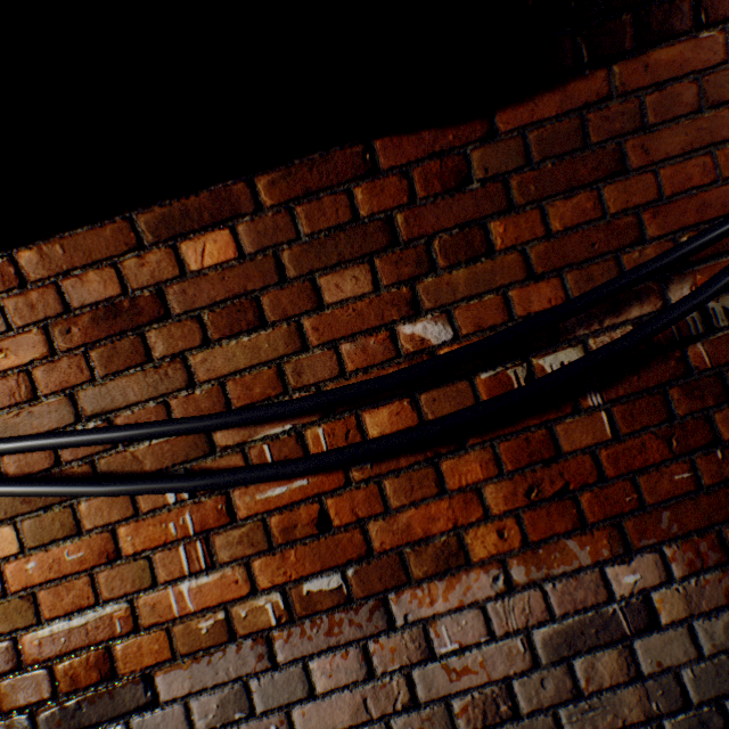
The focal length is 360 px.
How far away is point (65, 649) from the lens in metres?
0.93

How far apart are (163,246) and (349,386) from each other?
1.95 ft

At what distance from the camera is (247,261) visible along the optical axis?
95 cm

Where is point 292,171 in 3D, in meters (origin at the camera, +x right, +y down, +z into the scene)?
(-0.18, -0.49, 0.92)

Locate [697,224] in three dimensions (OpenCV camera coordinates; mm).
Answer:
(885, -371, 969)

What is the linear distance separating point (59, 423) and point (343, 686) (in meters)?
0.99

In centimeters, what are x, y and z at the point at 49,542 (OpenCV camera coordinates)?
(-83, 47, 96)

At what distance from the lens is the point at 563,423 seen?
3.13ft

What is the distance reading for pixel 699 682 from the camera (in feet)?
2.90

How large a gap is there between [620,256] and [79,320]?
143 cm

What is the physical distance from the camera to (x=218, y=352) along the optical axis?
3.16 ft

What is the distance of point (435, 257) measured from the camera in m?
0.96

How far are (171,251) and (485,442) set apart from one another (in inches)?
37.4

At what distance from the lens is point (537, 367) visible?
96cm

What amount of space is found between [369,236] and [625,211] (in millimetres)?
682

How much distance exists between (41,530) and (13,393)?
37 centimetres

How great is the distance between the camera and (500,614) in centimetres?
92

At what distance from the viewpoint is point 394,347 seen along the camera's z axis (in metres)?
0.96
